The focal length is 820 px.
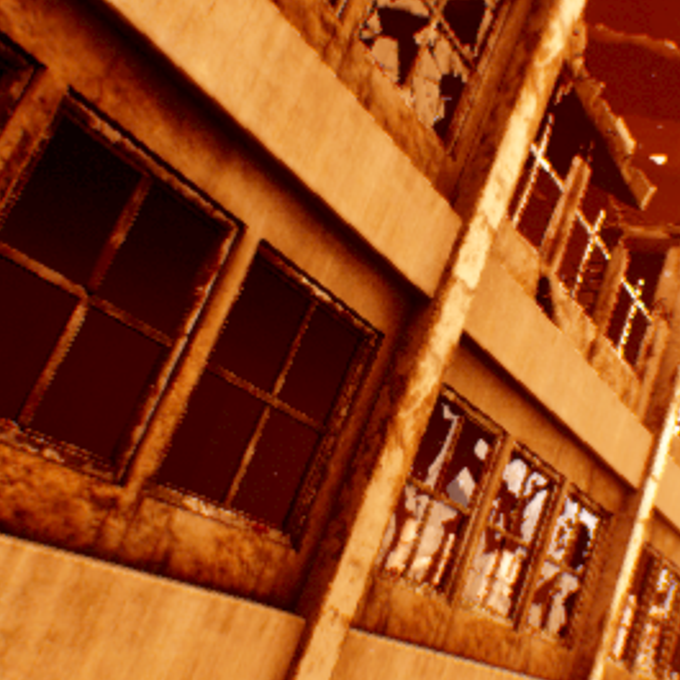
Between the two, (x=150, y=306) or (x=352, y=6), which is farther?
(x=150, y=306)

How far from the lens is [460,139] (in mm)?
6127

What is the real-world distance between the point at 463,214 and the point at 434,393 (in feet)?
4.44

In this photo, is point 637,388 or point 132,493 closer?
point 132,493

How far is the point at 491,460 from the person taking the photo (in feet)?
23.7

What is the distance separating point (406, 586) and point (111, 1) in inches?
185

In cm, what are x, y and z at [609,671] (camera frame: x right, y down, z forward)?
(332, 404, 996)

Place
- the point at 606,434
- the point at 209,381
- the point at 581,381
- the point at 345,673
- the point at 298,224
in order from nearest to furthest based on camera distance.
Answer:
the point at 298,224
the point at 345,673
the point at 581,381
the point at 606,434
the point at 209,381

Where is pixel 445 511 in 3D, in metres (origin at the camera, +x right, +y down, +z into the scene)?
(2.91, 4.64, 22.25)

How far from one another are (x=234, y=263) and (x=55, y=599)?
1938 mm

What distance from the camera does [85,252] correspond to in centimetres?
1026

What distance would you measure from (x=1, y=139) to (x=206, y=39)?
1148 mm

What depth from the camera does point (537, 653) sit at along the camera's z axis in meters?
8.36

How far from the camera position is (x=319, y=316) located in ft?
28.6

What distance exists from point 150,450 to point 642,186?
6.57 metres

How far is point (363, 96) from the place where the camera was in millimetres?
5240

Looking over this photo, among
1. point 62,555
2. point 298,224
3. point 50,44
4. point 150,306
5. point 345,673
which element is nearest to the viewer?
point 50,44

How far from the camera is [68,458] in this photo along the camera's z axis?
4146 mm

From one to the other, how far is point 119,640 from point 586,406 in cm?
530

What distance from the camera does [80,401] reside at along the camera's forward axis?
12.7 metres

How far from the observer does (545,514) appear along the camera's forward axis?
26.8 ft

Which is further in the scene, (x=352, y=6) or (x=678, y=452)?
(x=678, y=452)

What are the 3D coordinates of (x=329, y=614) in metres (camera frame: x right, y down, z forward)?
(-0.05, 1.79, 5.43)
